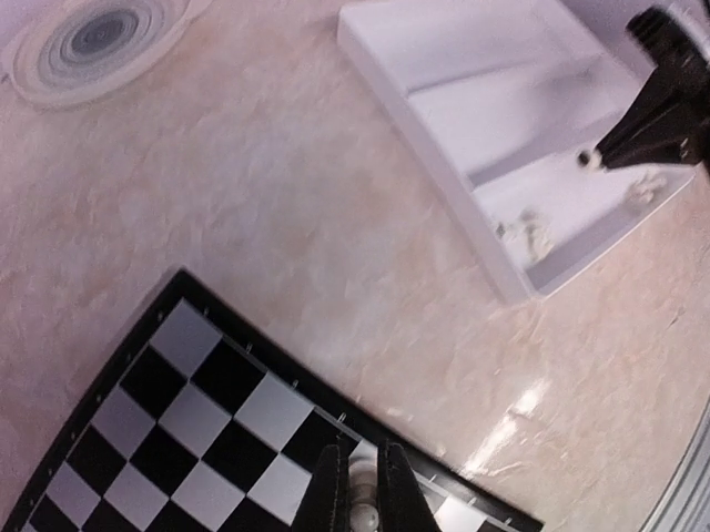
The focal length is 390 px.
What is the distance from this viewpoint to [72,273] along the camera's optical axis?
0.216 m

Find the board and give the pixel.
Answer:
[188, 410]

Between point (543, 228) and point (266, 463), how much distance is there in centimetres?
24.1

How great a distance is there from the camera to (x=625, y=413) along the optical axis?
0.794ft

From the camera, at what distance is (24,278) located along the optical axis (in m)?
0.209

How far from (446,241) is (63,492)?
299 millimetres

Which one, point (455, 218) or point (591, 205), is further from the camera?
point (591, 205)

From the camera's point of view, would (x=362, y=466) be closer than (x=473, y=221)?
Yes

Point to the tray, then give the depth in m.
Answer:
(445, 43), 0.318 m

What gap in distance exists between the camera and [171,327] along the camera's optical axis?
0.203 m

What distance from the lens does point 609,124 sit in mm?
320

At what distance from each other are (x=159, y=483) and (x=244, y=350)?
0.094 metres

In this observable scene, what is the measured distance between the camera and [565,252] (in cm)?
26.9

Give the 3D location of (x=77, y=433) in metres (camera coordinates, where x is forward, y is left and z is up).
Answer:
(0.175, 0.164, -0.098)

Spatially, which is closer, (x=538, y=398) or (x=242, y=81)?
(x=538, y=398)

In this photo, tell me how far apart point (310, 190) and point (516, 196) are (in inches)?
6.01

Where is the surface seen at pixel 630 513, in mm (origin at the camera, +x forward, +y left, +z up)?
(218, -223, -201)

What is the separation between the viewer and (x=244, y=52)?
11.21 inches

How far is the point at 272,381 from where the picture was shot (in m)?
0.203
